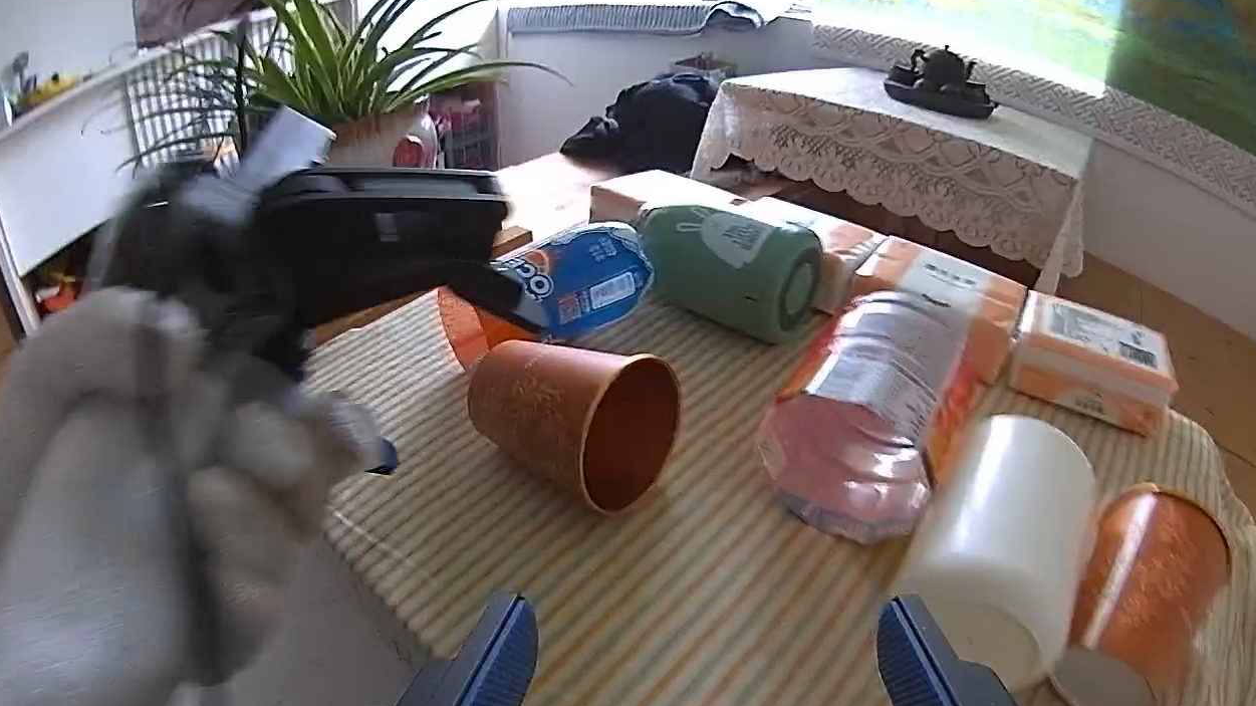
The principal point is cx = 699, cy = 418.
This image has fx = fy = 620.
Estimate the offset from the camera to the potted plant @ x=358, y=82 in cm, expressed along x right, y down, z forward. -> (-29.9, -31.0, 40.9)
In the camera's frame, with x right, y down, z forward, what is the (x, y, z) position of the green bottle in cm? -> (2.3, -9.9, 35.5)
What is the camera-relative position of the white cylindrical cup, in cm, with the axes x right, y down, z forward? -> (9.7, 4.0, 18.9)
